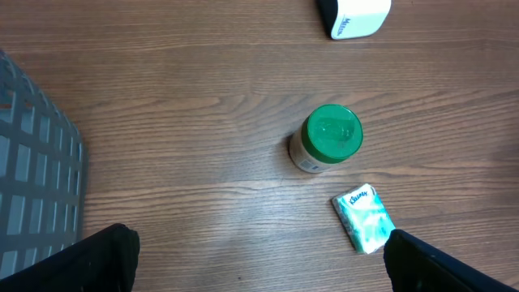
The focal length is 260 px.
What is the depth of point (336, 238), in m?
0.342
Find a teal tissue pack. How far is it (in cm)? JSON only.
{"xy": [366, 221], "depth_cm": 32.4}
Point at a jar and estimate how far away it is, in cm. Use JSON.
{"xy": [327, 139], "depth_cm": 28.6}
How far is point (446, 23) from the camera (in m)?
0.475
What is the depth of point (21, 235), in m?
0.185
